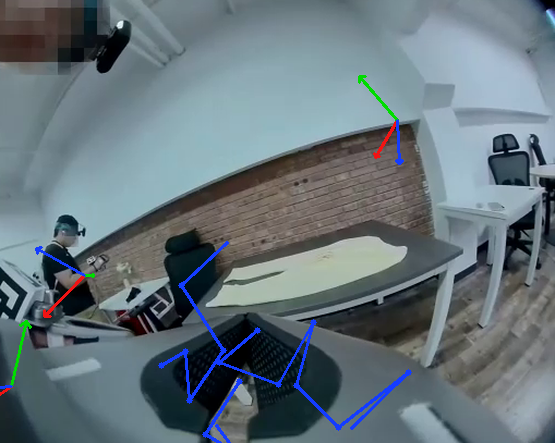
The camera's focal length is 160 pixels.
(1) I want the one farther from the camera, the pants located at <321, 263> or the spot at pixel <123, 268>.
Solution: the spot at pixel <123, 268>
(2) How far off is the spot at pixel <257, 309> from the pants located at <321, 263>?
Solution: 0.386m
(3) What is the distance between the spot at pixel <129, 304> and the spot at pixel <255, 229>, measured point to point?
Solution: 1.231m
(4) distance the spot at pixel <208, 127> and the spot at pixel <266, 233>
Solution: 0.954m
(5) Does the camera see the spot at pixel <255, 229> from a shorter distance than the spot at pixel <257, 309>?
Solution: no
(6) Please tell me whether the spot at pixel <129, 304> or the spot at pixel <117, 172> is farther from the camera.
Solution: the spot at pixel <117, 172>
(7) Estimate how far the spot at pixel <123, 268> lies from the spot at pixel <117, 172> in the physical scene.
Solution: 1.076m
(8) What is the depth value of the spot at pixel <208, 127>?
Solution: 1.108m
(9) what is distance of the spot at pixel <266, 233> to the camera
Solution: 1.323m
